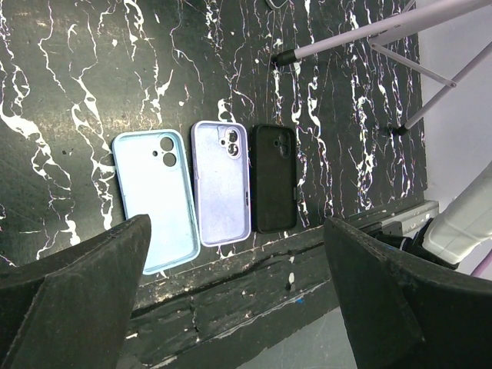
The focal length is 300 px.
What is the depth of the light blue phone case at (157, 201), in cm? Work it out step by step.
Real size ≈ 15.2 cm
Endpoints: (145, 131), (169, 267)
Size in the image = √((169 - 145)² + (267 - 131)²) = 138 px
Depth = focal length · real size / size in the image = 300 · 15.2 / 138 = 33.0 cm
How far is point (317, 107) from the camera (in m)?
0.49
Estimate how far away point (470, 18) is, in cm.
63.4
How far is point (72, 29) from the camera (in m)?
0.28
